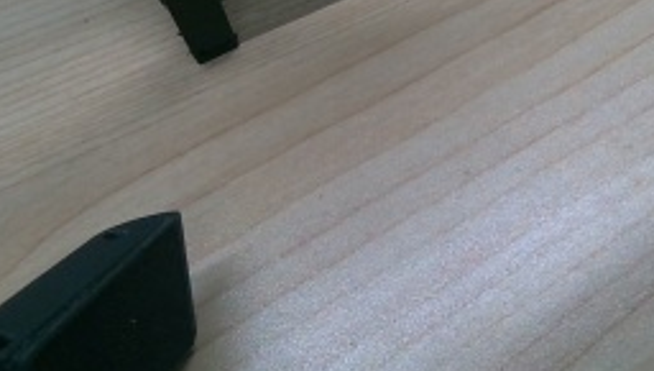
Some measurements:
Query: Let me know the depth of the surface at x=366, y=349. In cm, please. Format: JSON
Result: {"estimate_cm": 9.4}
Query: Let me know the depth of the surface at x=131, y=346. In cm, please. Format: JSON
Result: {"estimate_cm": 7.3}
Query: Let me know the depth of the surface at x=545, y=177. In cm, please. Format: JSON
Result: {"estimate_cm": 10.4}
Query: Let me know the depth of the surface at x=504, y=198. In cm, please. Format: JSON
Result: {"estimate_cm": 10.3}
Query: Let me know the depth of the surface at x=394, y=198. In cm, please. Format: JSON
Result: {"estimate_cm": 10.6}
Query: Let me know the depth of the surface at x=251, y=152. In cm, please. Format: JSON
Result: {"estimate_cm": 11.4}
